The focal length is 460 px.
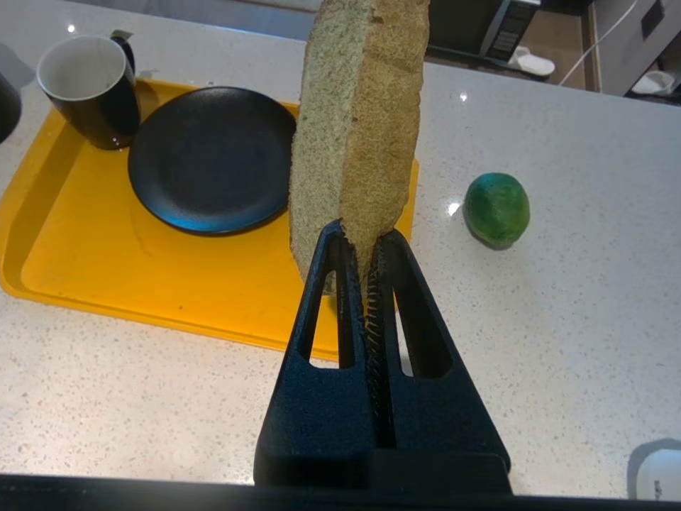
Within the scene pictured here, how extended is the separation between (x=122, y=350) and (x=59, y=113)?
0.974 ft

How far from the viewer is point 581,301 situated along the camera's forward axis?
20.29 inches

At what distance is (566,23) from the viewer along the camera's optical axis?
209.1 centimetres

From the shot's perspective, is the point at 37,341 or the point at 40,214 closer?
the point at 37,341

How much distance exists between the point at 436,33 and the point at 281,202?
1.59 metres

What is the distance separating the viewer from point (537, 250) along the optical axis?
537 millimetres

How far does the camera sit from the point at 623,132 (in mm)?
621

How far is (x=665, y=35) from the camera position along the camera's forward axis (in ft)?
4.89

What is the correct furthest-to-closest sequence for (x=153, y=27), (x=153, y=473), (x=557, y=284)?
(x=153, y=27) → (x=557, y=284) → (x=153, y=473)

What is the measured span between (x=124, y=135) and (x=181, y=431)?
0.34m

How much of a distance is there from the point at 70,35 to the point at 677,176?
0.83 m

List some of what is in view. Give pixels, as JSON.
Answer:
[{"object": "bread", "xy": [360, 121]}]

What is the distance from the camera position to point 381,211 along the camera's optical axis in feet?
0.45

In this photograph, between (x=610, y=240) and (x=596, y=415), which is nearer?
(x=596, y=415)

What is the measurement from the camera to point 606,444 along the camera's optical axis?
0.46 metres

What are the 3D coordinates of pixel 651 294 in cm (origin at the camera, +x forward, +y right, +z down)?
(52.8, 34.9, 4.4)

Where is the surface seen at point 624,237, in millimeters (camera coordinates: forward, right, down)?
(555, 336, -21)

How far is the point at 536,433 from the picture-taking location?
0.45m
